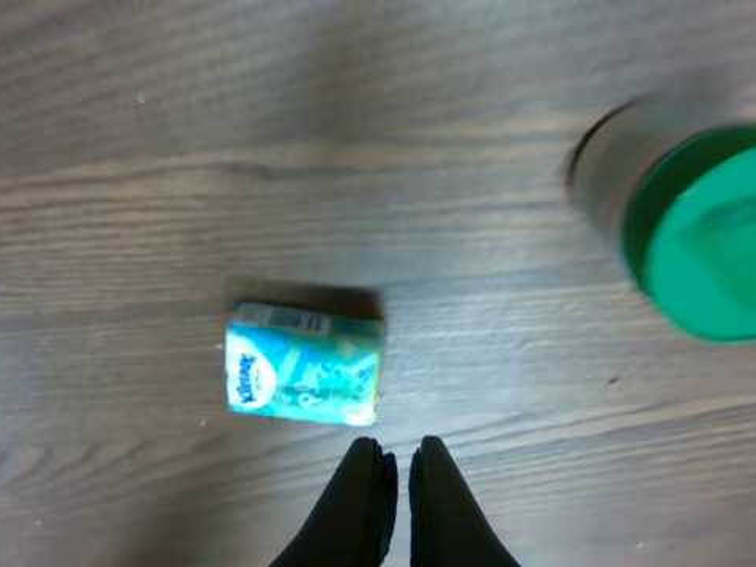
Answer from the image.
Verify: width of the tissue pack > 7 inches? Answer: No
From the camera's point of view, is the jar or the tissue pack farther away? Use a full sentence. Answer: As for the tissue pack and the jar, the farther away is the tissue pack.
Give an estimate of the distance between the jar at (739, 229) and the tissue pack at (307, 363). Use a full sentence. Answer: The actual distance between the jar and the tissue pack is close to 7.0 inches.
